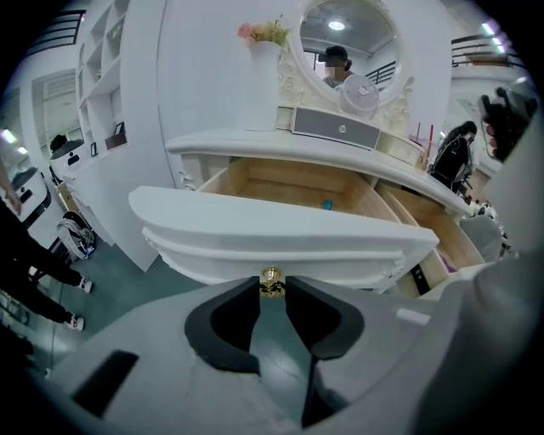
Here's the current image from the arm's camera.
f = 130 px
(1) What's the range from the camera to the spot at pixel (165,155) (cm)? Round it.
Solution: 69 centimeters.
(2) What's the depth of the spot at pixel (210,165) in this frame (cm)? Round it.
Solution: 28 centimeters.
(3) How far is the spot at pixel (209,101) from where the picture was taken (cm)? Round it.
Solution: 48 centimeters.
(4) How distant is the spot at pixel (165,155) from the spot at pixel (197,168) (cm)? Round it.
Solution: 76 centimeters.
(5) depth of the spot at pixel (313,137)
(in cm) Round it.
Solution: 29 centimeters.
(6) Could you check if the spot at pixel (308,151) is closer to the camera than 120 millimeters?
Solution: No.
